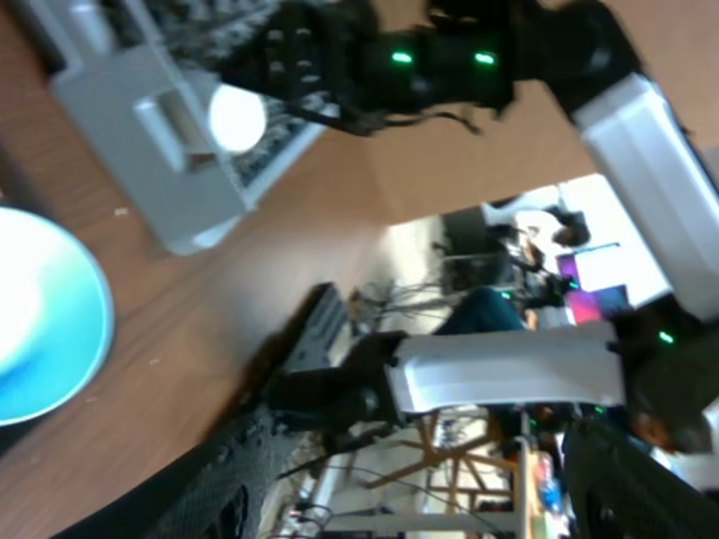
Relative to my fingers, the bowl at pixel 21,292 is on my left.
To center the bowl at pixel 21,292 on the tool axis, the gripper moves 25.4 cm left and 7.7 cm down.
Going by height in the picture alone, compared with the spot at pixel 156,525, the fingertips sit higher.
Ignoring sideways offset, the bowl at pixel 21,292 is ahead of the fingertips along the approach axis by 20.0 cm.
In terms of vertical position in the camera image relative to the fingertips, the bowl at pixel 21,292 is further up.
